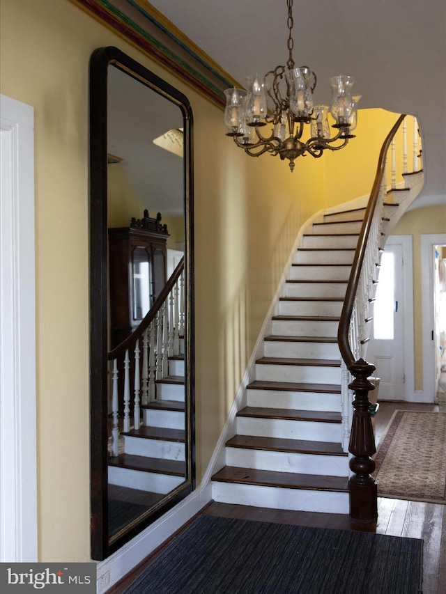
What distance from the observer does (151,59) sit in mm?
3229

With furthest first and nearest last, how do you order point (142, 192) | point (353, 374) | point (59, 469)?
point (353, 374) > point (142, 192) > point (59, 469)

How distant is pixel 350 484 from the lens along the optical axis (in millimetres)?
3662

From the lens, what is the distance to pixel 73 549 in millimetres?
2508

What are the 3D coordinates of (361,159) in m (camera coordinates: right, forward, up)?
(1.89, 7.72, 1.88)

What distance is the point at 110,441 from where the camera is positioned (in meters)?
2.73

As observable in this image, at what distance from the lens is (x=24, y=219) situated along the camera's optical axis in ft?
7.25

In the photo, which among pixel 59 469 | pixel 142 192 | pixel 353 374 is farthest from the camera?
pixel 353 374

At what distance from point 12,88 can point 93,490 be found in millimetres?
1767

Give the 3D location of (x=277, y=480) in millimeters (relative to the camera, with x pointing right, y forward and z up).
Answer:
(374, 3918, -1275)

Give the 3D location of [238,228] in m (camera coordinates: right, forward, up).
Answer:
(0.13, 4.62, 0.56)

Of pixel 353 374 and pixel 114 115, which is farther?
pixel 353 374

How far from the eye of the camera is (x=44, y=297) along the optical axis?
2359mm

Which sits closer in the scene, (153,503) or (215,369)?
(153,503)

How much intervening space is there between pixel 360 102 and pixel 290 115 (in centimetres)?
223

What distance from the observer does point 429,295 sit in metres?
7.54

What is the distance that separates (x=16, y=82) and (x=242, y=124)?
0.95 metres

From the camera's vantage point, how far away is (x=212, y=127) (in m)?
4.09

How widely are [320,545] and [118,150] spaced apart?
2.44 meters

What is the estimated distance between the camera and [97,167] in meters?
2.62

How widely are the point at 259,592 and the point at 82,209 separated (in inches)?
79.3

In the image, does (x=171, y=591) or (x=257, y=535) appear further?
(x=257, y=535)

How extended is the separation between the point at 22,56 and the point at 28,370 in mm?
1245
